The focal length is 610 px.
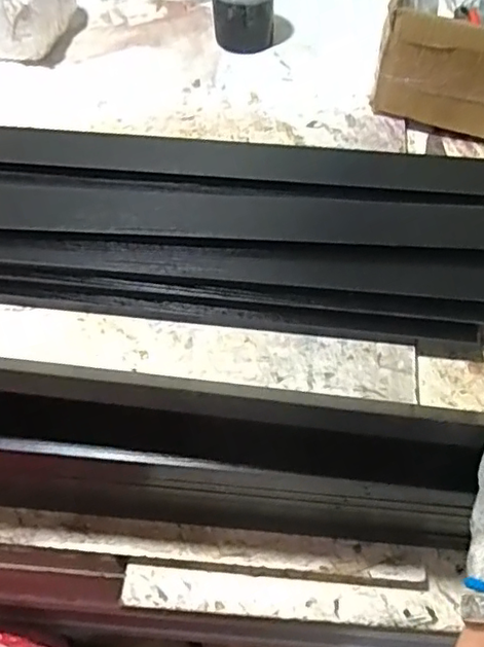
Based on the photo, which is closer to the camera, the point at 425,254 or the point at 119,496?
the point at 119,496

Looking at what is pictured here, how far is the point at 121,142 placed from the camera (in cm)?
63.1

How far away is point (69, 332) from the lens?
0.554m

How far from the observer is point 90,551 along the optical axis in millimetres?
427

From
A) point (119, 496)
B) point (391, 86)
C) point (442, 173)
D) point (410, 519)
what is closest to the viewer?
point (410, 519)

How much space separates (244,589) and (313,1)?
2.714ft

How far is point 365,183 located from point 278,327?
17.5cm

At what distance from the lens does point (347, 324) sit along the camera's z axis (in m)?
0.525

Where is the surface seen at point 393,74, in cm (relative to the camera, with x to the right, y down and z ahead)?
(17.2, -28.1, 69.0)

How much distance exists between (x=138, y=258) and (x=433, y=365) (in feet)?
0.913

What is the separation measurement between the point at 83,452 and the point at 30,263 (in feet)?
0.805

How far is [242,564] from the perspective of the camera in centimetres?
41.6

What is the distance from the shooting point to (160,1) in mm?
901

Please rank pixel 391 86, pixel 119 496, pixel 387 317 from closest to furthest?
pixel 119 496
pixel 387 317
pixel 391 86

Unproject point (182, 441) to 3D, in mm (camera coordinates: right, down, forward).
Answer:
(-34, 68, 348)

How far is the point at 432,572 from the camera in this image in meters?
0.419

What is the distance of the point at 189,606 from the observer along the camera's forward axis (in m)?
0.413

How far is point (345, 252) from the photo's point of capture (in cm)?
53.4

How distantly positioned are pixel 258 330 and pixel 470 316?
18.3 cm

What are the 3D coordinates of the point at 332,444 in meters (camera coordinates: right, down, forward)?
(0.050, 0.066, 0.327)

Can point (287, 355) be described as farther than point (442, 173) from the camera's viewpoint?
No

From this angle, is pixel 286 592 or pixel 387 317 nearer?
pixel 286 592

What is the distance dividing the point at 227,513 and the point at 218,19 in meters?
0.620
